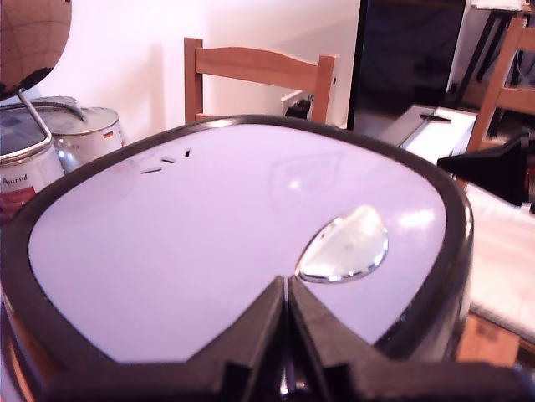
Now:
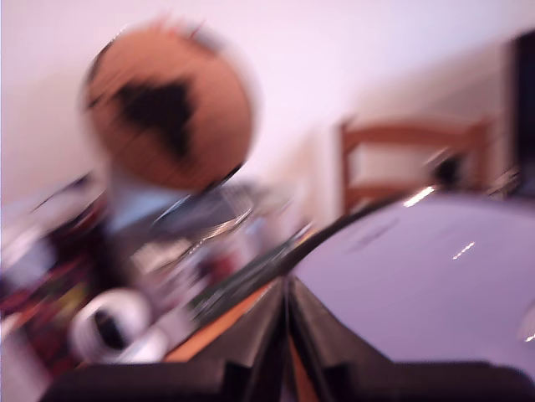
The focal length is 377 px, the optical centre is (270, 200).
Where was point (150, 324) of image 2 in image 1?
out of view
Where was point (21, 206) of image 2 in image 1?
out of view
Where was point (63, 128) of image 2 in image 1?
out of view
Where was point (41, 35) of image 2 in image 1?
out of view
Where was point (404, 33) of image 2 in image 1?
out of view
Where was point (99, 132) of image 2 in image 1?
out of view
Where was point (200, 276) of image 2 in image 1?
out of view
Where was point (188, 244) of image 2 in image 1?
out of view
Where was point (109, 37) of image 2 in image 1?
out of view
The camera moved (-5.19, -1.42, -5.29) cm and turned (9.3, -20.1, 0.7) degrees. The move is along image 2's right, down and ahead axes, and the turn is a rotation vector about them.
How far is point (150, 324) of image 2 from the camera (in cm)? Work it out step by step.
Match in image 1: out of view, so can't triangulate
Depth by eye ≈ 50.1 cm
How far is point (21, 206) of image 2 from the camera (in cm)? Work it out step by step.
Match in image 1: out of view, so can't triangulate
Depth by eye ≈ 46.6 cm
